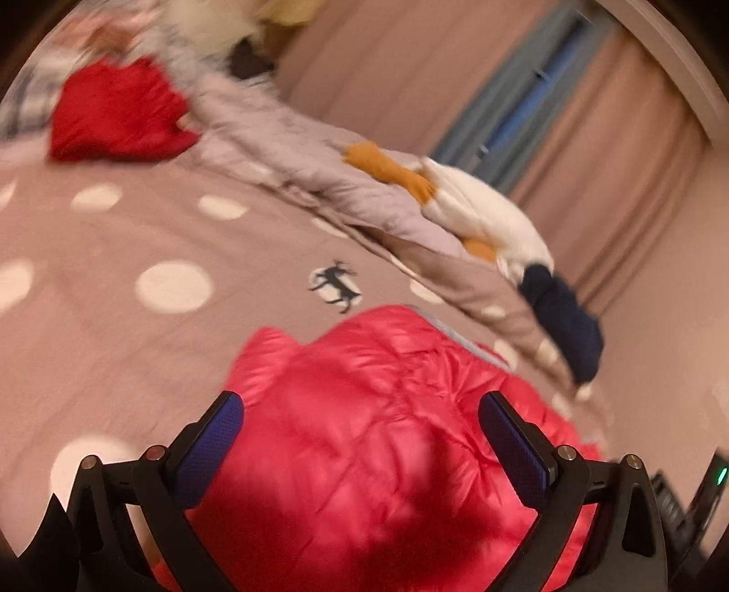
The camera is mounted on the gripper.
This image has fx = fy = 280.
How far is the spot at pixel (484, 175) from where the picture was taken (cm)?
~101.9cm
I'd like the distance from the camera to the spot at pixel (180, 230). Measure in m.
~0.242m
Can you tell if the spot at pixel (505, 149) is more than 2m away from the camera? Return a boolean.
false
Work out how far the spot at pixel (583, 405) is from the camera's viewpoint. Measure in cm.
~50.5cm
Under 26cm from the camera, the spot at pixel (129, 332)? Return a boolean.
true
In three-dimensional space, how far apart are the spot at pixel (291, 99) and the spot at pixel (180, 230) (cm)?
~125.4cm
